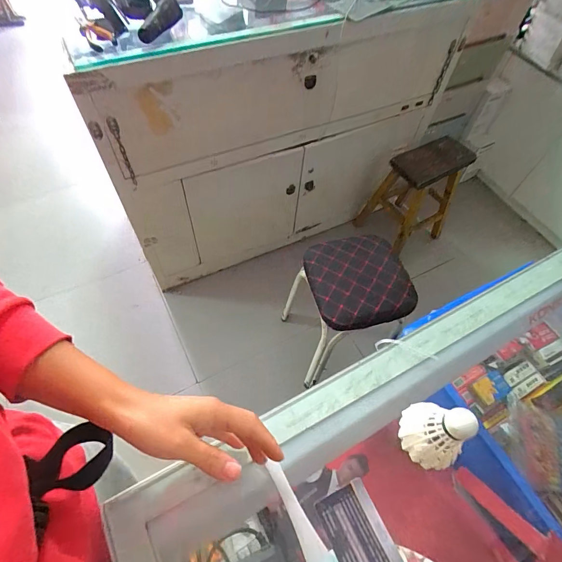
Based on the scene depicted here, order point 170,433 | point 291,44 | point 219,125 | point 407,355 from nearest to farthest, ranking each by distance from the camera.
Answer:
point 170,433 → point 407,355 → point 291,44 → point 219,125

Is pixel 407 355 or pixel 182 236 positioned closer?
pixel 407 355

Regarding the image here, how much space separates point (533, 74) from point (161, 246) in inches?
65.86

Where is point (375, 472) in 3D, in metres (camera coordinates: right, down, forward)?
(0.126, 0.255, 0.468)

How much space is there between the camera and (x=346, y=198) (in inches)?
59.09

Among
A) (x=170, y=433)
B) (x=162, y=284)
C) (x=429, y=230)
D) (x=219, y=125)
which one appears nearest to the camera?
(x=170, y=433)

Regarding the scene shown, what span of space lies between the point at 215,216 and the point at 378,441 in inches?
36.76

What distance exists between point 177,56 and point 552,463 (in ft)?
3.341

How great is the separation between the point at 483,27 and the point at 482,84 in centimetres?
49.4

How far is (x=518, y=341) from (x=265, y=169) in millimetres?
854

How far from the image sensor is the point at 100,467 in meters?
0.318

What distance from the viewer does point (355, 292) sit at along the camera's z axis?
947 mm

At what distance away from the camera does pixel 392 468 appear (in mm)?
464

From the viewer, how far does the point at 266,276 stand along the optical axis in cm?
145.1

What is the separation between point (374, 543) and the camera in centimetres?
32.3

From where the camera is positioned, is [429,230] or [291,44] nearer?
[291,44]

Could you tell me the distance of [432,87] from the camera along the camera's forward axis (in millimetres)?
1225

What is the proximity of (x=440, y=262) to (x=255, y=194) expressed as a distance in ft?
3.060

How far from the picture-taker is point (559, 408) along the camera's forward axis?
25.35 inches

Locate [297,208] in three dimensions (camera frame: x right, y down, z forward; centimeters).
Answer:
(6.4, -28.4, 138.5)

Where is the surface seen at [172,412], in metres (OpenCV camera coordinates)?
(-0.087, 0.105, 0.280)

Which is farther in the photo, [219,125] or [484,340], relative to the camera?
[219,125]

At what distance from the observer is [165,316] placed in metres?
1.422
